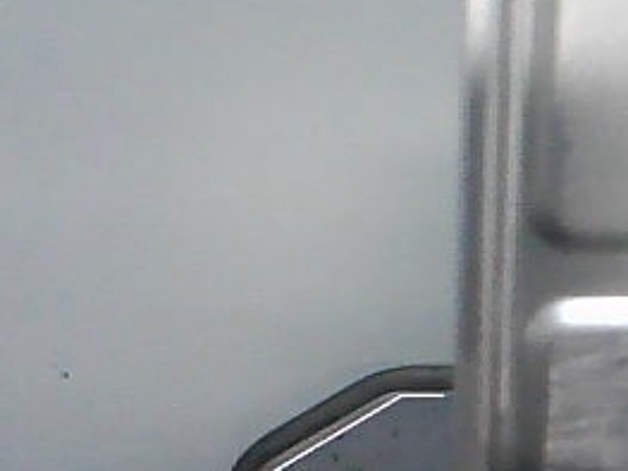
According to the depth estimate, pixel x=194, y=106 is 36.0in from the camera.
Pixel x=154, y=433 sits 39.2in from the camera.
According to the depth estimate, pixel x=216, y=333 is 37.3in from the camera.
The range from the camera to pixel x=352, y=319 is 38.9in.
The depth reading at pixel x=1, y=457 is 37.8in.
